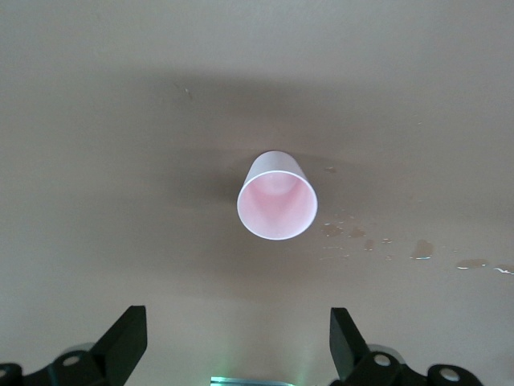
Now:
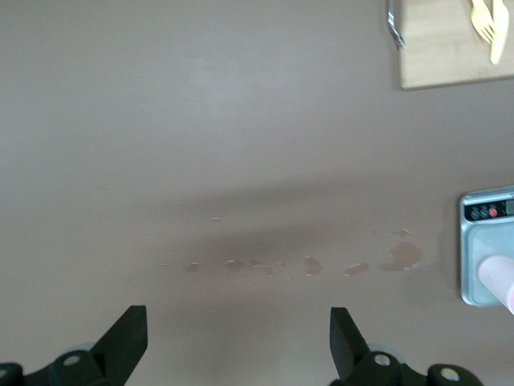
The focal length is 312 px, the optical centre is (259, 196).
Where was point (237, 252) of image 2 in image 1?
[341, 215]
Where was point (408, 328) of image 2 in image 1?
[490, 329]
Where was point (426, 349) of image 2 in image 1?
[497, 350]
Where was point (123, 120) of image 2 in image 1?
out of view
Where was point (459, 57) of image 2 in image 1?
out of view
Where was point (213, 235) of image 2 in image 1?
[319, 188]
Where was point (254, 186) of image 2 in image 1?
[400, 136]
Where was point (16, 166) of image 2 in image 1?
[45, 15]
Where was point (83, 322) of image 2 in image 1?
[119, 257]
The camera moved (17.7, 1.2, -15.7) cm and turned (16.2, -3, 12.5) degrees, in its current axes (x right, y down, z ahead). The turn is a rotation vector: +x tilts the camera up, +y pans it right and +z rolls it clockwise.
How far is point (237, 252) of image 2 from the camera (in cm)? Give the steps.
Same point in image 1: (341, 215)
Lens distortion: small
Without the rotation = (341, 215) rotated by (-16.2, 3, -12.5) degrees = (376, 286)
Shift in x = 376 - 237 = 139 px
Pixels from centre = 376 - 259 = 117 px
Depth = (focal length * move right - pixels from centre * move ahead) / shift = (312 * 17.7 - 117 * (-15.7)) / 139 = (5522.4 - (-1836.9)) / 139 = 7359.3 / 139 = 52.9 cm
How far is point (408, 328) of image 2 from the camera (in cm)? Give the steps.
Same point in image 1: (490, 329)
Lens distortion: small
Without the rotation = (490, 329) rotated by (-16.2, 3, -12.5) degrees = (597, 388)
Shift in x = 597 - 408 = 189 px
Pixels from centre = 597 - 259 = 338 px
Depth = (focal length * move right - pixels from centre * move ahead) / shift = (312 * 17.7 - 338 * (-15.7)) / 189 = (5522.4 - (-5306.6)) / 189 = 10829 / 189 = 57.3 cm
